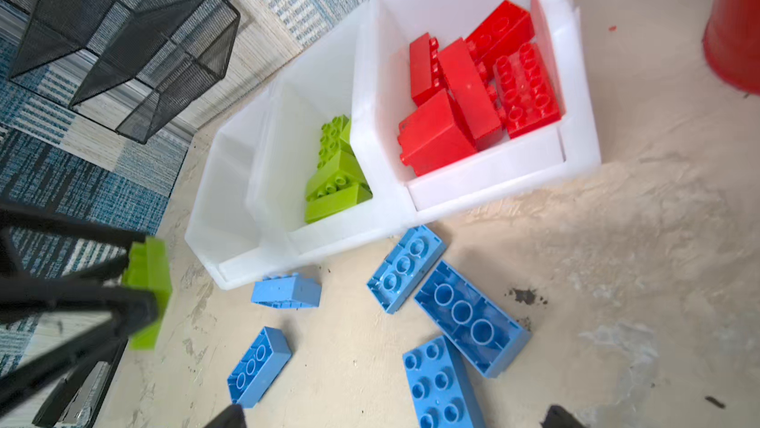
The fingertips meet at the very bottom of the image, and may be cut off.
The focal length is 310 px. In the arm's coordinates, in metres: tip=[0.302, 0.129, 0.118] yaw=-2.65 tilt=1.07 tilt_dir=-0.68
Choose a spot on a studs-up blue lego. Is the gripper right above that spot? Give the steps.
Studs-up blue lego: at (446, 405)
Spot straight below the gripper: (499, 419)
Error right in the picture ≈ -0.020 m
Error up in the picture ≈ 0.006 m
Picture right, in the arm's axes = (cos(yaw), sin(yaw)) = (cos(-2.65), sin(-2.65)) = (-0.882, -0.472)
Picture up, in the arm's axes = (-sin(yaw), cos(yaw)) = (0.472, -0.882)
Move = error right × picture right + error up × picture up = -0.020 × (-0.882, -0.472) + 0.006 × (0.472, -0.882) = (0.020, 0.004) m
New position = tip + move = (0.302, 0.129) + (0.020, 0.004) = (0.322, 0.133) m
Distance to move = √(0.020² + 0.004²) = 0.02040 m
Lined up (within 0.02 m)? 0.02040 ≥ 0.02, so no
